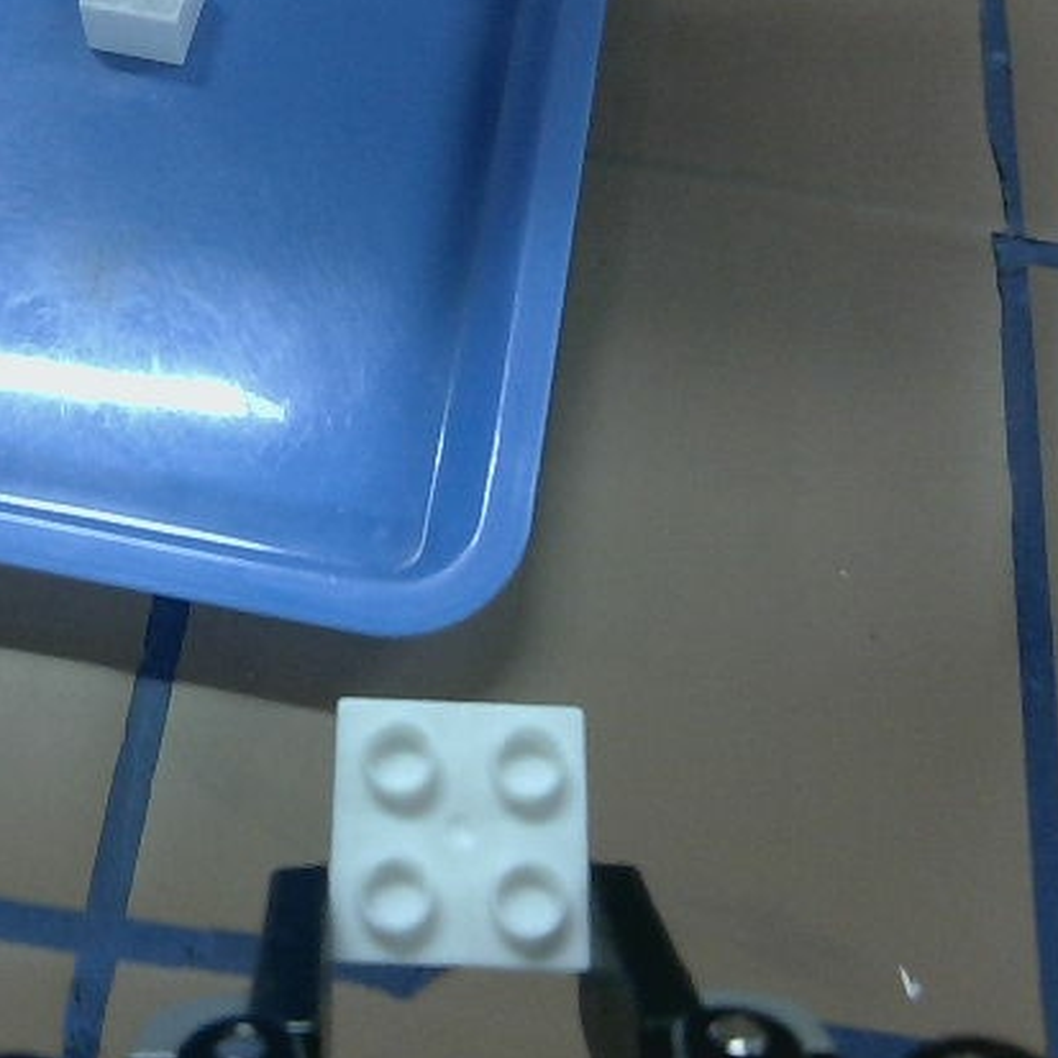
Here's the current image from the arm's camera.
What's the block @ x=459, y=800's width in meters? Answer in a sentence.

For the block @ x=459, y=800, the width is 0.031m.

